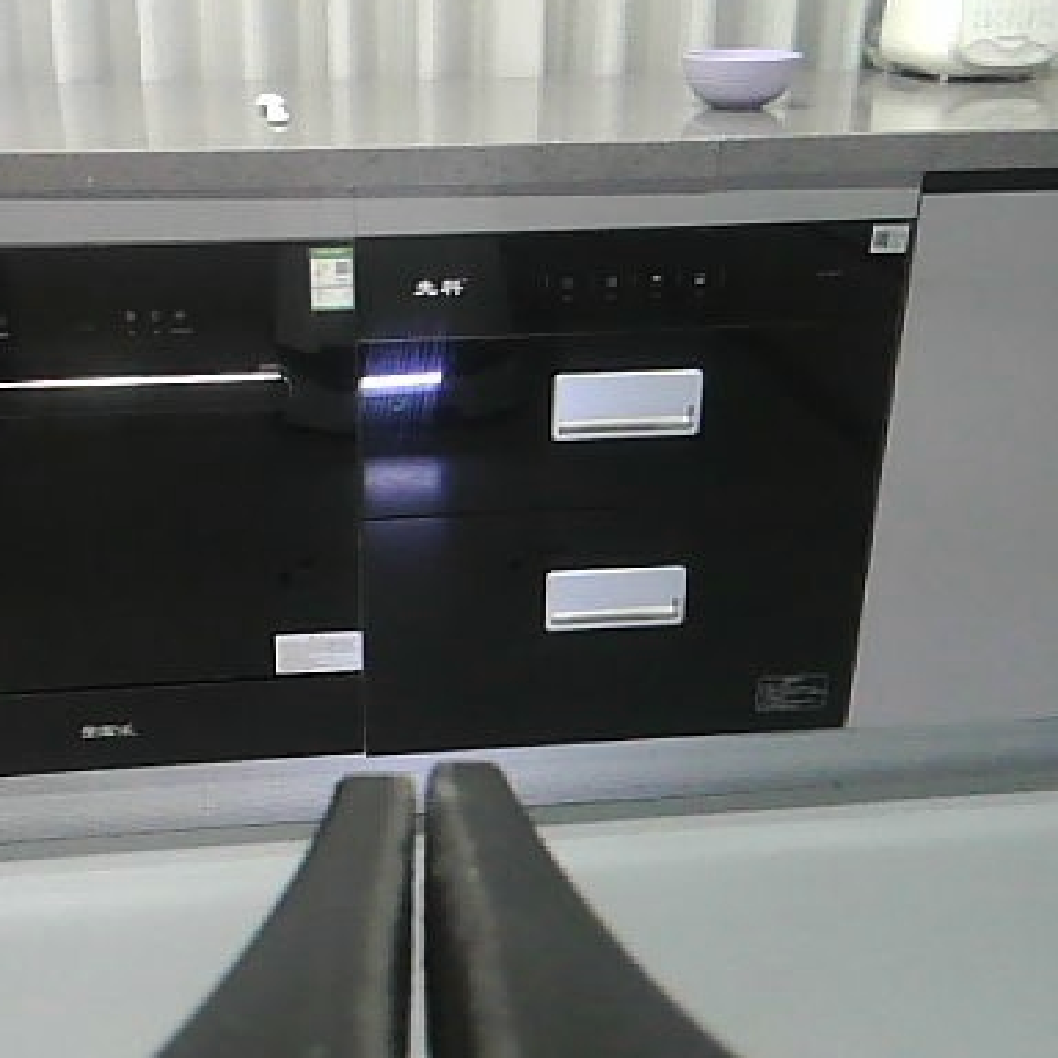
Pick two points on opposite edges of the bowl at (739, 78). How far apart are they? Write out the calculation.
Real span ~ 11.0 cm
Opposite edges: (687, 78), (789, 78)
Apparent span = 789 - 687 = 102 px
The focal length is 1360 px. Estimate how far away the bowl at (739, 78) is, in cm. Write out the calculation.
Depth = focal length * real span / apparent span = 1360 * 11.0 / 102 = 146.7 cm
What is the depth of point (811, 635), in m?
1.624
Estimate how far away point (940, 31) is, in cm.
178.1
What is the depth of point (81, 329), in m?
1.380
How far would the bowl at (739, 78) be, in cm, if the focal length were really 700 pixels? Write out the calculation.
Depth = focal length * real span / apparent span = 700 * 11.0 / 102 = 75.5 cm
